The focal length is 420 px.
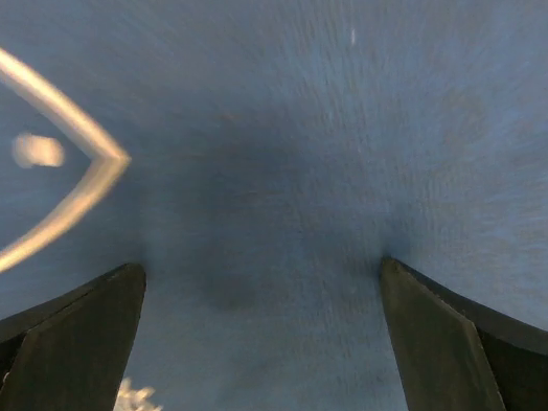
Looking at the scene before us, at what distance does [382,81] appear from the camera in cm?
13.0

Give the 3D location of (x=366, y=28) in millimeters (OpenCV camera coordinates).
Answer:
(28, -54, 126)

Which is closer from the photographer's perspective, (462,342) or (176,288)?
(462,342)

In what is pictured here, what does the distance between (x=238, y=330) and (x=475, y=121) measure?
113 mm

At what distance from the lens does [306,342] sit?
0.160 metres

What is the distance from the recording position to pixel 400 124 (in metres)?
0.133

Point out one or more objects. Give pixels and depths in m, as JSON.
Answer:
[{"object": "mat", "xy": [358, 119], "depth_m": 0.134}]

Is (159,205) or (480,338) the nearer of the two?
(480,338)

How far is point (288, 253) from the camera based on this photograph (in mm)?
149

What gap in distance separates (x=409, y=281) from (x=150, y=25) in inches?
4.40

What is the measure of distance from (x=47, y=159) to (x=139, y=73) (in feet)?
0.152

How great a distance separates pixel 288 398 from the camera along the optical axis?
0.554 feet

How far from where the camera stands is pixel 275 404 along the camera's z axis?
17.0 cm

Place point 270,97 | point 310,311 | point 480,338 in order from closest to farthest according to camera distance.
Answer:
1. point 480,338
2. point 270,97
3. point 310,311

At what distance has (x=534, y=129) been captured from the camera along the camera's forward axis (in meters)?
0.130

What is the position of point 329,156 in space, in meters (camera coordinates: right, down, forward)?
(0.019, -0.016, 0.138)

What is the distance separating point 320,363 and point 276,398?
26mm

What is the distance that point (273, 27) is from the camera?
128 millimetres
